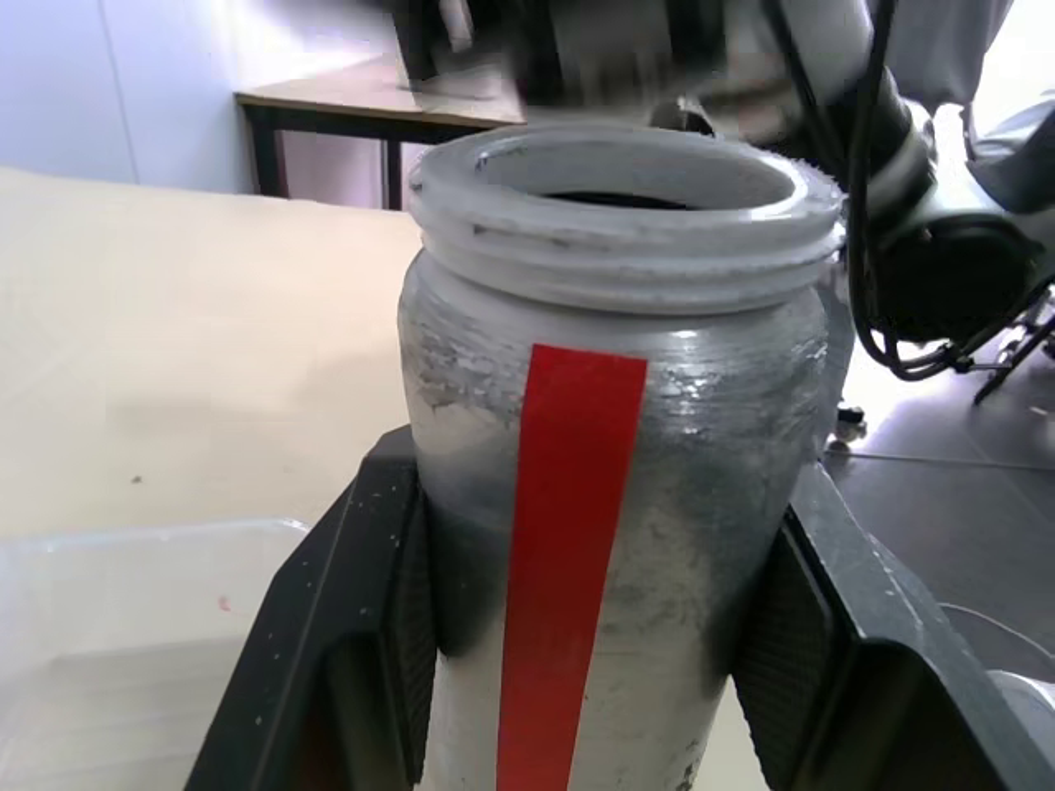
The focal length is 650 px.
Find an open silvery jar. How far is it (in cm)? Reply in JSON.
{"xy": [614, 496], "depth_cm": 5.8}
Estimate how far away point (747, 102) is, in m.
0.226
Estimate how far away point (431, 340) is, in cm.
6.2
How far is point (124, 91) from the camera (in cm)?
88.9
